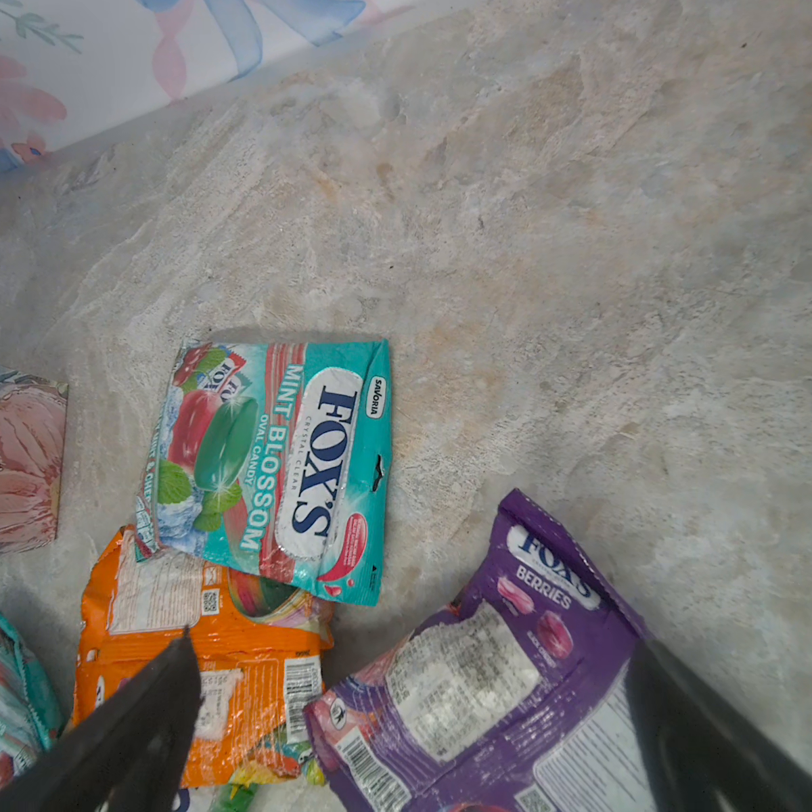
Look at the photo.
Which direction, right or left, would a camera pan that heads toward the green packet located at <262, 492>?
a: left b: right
a: left
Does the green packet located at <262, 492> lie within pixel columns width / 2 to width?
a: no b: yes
a: no
